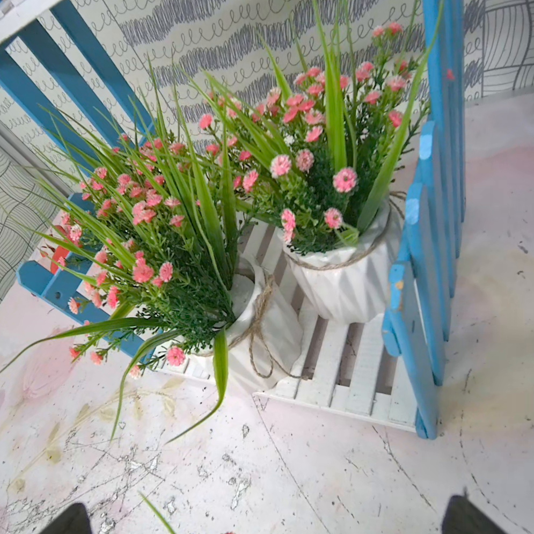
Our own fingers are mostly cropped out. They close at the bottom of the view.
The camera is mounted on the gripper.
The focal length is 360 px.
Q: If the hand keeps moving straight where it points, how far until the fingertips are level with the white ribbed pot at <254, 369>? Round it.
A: 15 centimeters
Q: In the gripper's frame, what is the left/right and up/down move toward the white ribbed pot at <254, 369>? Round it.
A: left 1 centimeter, down 6 centimeters
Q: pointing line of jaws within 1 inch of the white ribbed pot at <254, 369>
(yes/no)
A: no
